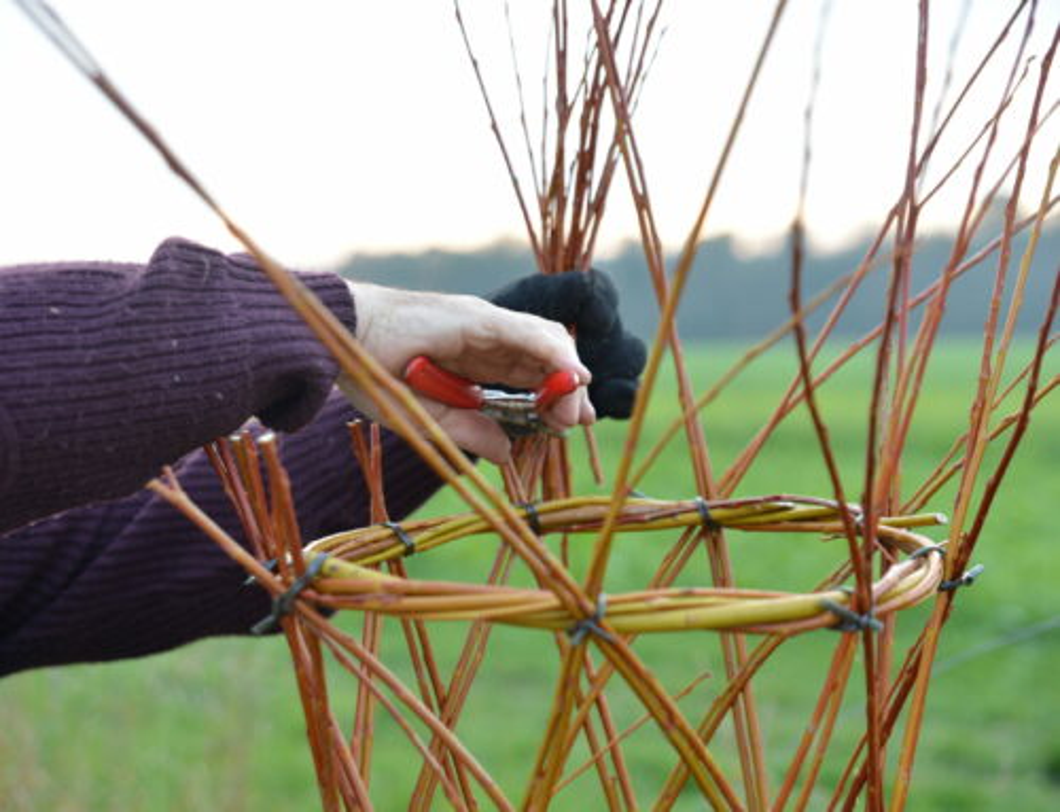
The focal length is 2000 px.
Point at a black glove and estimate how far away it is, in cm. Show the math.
Location: (590, 331)
Edge pixels: (539, 274), (634, 397)
Size in pixels = √((634 - 539)² + (397 - 274)²) = 155 px
True size ≈ 10.8 cm
Distance from the camera = focal length × true size / size in pixels = 2000 × 10.8 / 155 = 139.4 cm
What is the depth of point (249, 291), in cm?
122.0
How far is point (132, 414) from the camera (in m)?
1.199
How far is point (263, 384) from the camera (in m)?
1.217
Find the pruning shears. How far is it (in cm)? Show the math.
Location: (490, 399)
Edge pixels: (405, 380), (573, 391)
Size in pixels = √((573 - 405)² + (391 - 380)²) = 168 px
True size ≈ 10.8 cm
Distance from the camera = focal length × true size / size in pixels = 2000 × 10.8 / 168 = 128.6 cm
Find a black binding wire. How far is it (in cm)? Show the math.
Location: (289, 598)
Edge pixels: (257, 634), (325, 556)
Size in pixels = √((325 - 257)² + (634 - 556)²) = 103 px
True size ≈ 5.3 cm
Distance from the camera = focal length × true size / size in pixels = 2000 × 5.3 / 103 = 102.9 cm
